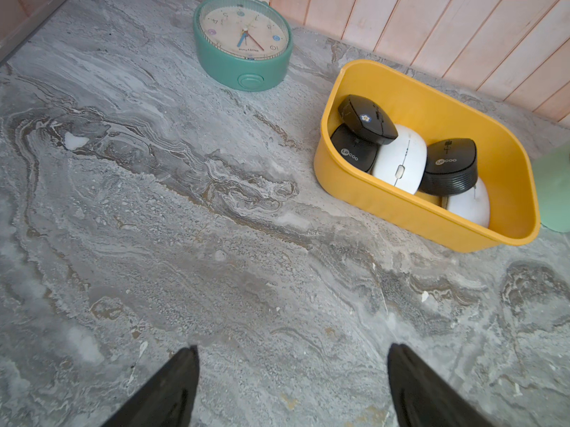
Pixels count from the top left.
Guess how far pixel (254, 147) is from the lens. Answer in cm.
It's roughly 27.8 cm from the lens.
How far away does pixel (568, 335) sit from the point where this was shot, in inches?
Estimated at 10.1 in.
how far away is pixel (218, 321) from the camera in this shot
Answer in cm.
About 20.1 cm.
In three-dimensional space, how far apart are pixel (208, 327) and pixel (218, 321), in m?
0.008 m or so.
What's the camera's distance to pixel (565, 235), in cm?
Roughly 32.2 cm from the viewpoint.
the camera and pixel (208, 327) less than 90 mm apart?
No.
